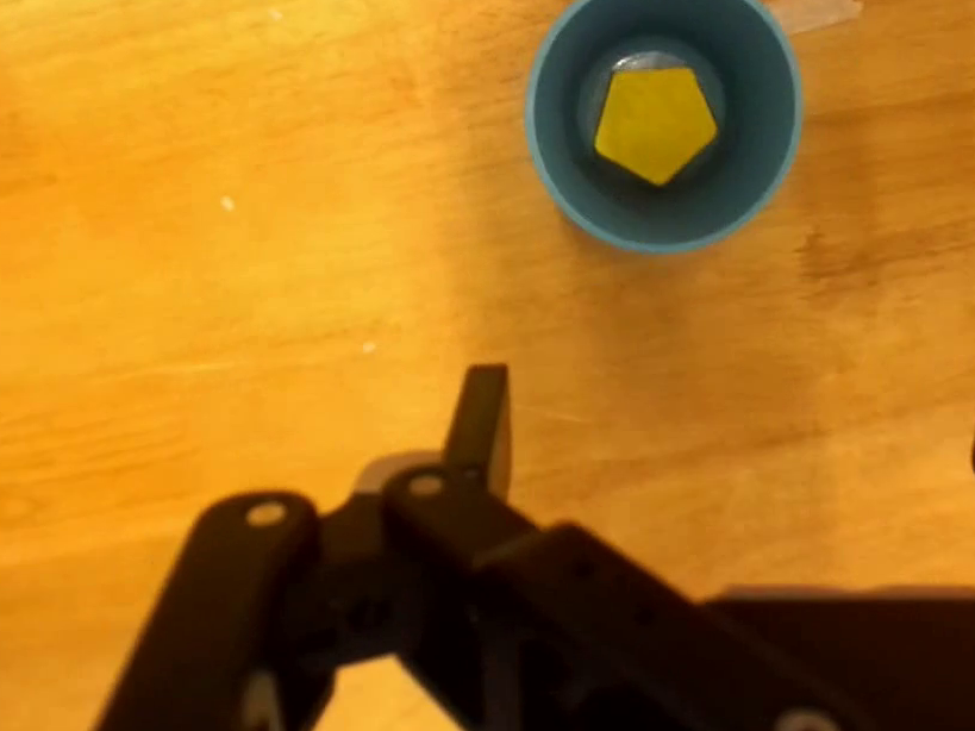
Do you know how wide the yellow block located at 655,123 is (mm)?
41
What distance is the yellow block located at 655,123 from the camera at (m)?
0.319
